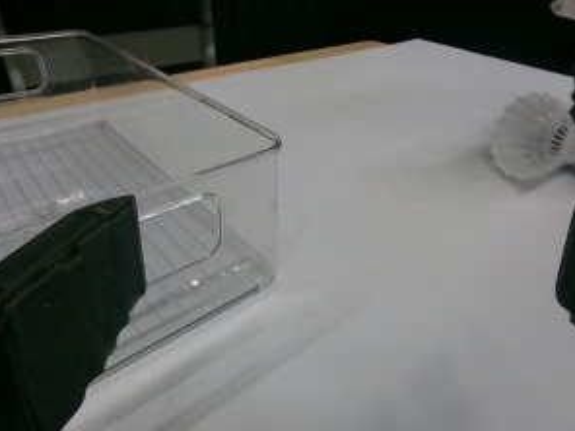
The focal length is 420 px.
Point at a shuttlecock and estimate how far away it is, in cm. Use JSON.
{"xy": [537, 138], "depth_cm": 33.0}
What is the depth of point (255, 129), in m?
0.184
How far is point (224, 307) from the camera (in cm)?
19.8
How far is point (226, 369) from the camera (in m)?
0.174
